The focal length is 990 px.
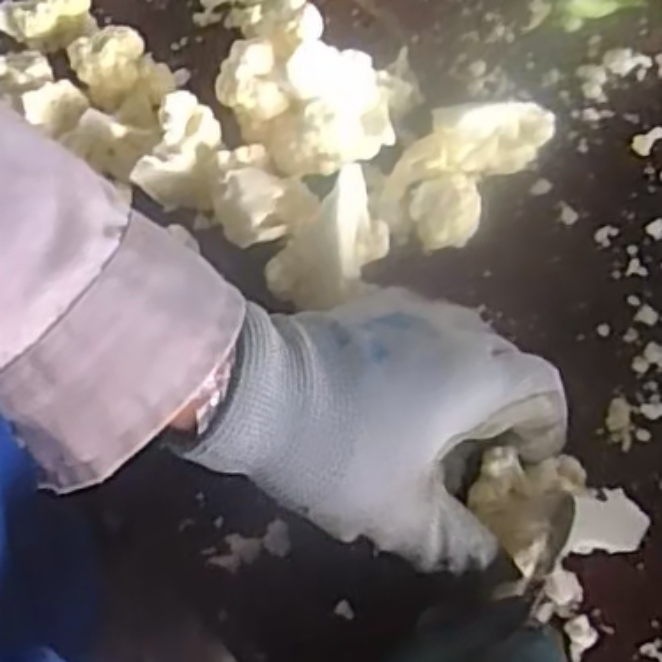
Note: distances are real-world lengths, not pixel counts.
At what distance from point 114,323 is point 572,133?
0.908 ft

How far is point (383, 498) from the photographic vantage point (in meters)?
0.329

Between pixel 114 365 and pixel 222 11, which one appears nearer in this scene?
pixel 114 365

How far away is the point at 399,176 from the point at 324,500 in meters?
0.179

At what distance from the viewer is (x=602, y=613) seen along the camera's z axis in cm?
39.0

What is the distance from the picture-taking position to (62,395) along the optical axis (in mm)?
303

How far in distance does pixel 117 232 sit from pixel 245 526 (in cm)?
15.0

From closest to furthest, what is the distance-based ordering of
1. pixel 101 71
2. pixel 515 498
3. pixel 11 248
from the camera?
pixel 11 248
pixel 515 498
pixel 101 71

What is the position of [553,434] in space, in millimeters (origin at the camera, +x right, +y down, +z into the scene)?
(82, 38, 372)

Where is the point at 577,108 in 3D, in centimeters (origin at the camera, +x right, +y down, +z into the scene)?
(12.2, -11.0, 48.9)

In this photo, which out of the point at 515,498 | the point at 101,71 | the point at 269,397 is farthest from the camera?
the point at 101,71

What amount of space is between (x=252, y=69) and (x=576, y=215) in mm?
165

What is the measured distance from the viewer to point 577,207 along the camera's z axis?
466 millimetres

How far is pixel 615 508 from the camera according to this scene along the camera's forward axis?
0.388 meters

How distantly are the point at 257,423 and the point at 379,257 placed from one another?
0.486ft

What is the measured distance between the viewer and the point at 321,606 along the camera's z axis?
0.392 meters

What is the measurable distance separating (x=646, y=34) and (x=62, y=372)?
358 mm

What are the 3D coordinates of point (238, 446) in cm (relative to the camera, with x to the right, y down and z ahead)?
(-3.0, 3.7, 31.8)

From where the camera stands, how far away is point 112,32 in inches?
18.77

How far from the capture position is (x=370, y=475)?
1.068 feet

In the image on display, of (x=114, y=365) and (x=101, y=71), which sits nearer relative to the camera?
(x=114, y=365)

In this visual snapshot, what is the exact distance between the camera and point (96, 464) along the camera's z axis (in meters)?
0.316
